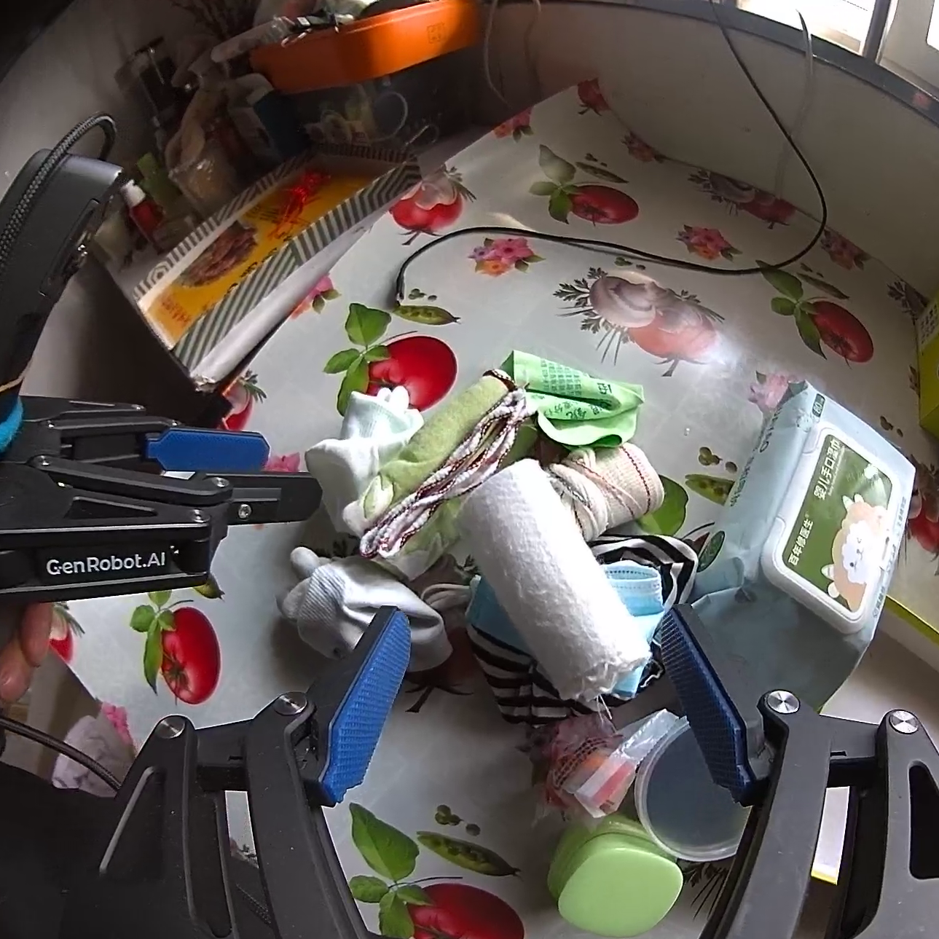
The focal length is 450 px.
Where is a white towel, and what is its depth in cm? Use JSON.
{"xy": [543, 573], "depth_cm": 17.0}
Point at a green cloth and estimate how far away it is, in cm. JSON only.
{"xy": [583, 409], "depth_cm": 25.5}
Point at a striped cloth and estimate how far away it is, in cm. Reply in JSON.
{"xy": [527, 698], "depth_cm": 19.8}
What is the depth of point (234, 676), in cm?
22.2
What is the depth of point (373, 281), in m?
0.328
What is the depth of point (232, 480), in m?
0.123
